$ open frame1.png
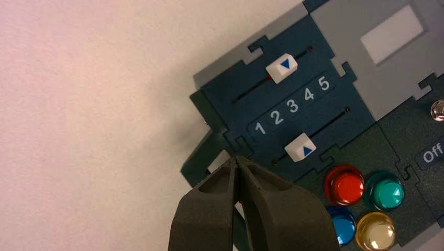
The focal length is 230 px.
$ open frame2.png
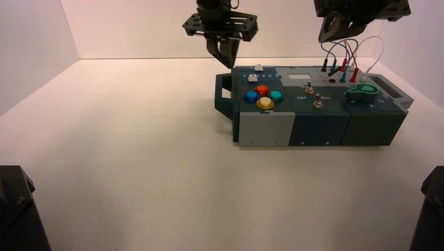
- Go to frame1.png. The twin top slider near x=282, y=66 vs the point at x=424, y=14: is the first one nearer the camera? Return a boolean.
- True
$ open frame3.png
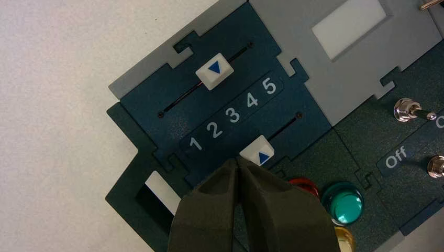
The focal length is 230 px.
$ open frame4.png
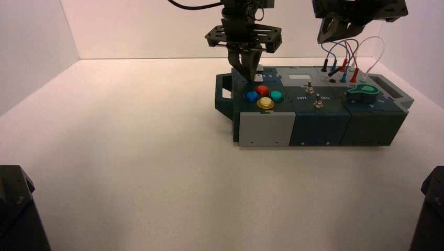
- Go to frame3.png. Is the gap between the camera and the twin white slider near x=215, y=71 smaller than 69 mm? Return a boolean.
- False
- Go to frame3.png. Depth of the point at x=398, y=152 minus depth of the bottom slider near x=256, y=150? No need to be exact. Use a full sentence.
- With the bottom slider near x=256, y=150 set to zero depth, the point at x=398, y=152 sits at 21 mm.
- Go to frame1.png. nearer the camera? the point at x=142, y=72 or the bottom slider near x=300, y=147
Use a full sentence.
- For the point at x=142, y=72 versus the bottom slider near x=300, y=147, closer to the camera is the bottom slider near x=300, y=147.
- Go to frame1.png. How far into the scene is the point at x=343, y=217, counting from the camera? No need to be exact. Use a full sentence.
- Measured from the camera, the point at x=343, y=217 is 171 mm away.
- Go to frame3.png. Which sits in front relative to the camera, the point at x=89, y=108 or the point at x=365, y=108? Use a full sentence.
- Checking the point at x=89, y=108 against the point at x=365, y=108, the one with less depth is the point at x=365, y=108.
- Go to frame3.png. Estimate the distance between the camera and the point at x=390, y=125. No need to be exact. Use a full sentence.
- The photo places the point at x=390, y=125 at a depth of 159 mm.
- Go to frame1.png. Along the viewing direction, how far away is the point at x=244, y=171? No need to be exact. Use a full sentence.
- The depth of the point at x=244, y=171 is 114 mm.
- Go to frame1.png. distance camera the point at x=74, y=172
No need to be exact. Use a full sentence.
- The distance between the lens and the point at x=74, y=172 is 243 mm.
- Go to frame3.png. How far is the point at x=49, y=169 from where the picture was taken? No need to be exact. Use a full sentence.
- Measured from the camera, the point at x=49, y=169 is 217 mm away.
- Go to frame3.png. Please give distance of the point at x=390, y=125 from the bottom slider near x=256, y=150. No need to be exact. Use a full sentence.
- A straight line from the point at x=390, y=125 to the bottom slider near x=256, y=150 would be 101 mm long.
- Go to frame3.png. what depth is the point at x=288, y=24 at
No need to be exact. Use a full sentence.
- The range from the camera to the point at x=288, y=24 is 142 mm.
